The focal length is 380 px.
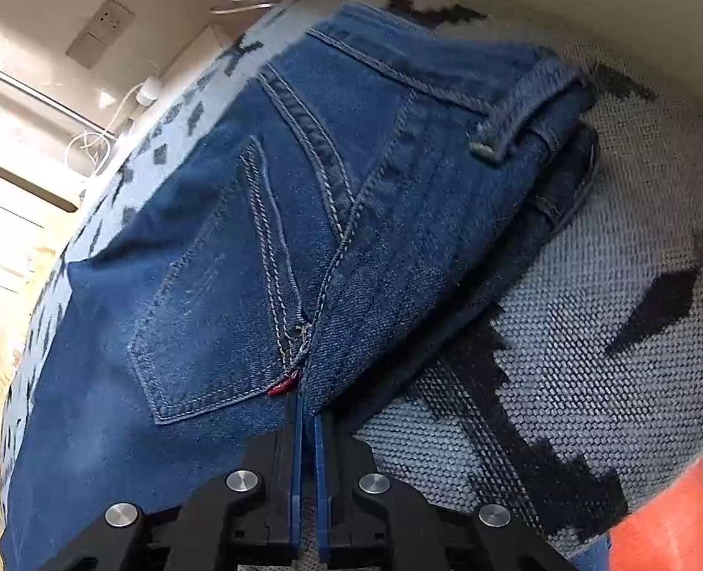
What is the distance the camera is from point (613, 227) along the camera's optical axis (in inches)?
4.57

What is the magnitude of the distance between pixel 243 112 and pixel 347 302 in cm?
15.5

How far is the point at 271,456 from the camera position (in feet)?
0.291

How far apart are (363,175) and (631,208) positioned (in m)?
0.107

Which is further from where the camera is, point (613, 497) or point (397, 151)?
point (397, 151)

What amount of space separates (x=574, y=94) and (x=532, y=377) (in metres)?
0.104

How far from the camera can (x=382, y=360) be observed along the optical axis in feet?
0.438

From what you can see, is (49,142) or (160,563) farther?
(49,142)

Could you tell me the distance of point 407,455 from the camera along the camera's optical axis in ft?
0.412

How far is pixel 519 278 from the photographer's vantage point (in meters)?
0.129

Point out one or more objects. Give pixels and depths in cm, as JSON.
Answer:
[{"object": "blue denim pants", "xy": [243, 249], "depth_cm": 18.4}]

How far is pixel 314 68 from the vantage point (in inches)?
7.57

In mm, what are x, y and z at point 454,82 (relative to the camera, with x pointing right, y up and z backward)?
(45, 85, -142)

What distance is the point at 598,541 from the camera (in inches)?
3.09

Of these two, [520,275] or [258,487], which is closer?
[258,487]

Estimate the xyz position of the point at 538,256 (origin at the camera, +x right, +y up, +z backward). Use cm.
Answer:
(6.8, 1.1, -12.9)

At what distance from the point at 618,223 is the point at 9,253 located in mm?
1303

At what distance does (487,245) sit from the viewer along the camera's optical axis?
12.1 cm
